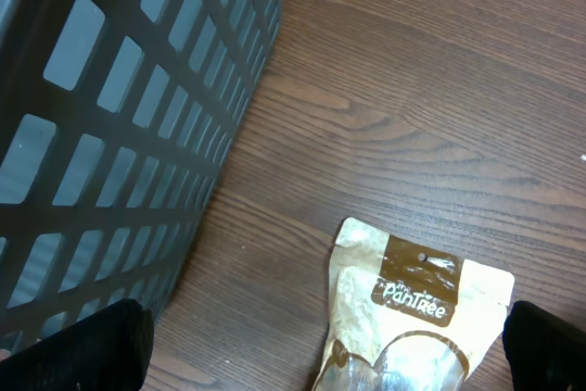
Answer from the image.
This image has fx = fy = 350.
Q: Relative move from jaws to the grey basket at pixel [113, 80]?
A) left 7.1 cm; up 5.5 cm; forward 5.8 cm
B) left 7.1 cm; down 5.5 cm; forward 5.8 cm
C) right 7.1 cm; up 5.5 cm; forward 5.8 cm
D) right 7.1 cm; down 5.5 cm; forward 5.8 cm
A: A
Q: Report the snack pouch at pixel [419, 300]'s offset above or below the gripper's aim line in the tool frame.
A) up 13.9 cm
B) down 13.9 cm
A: B
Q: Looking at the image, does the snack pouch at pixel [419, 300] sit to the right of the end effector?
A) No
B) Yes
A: B
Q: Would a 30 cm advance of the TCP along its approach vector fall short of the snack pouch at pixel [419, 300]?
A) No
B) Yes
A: A
